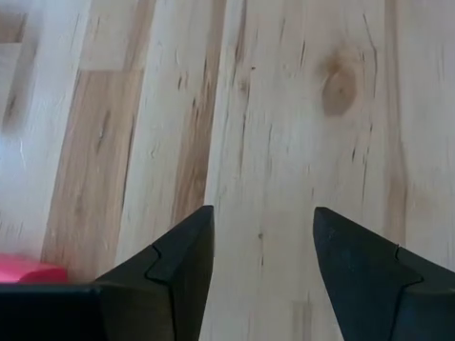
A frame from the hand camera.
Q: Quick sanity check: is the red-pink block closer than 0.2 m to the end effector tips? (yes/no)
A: yes
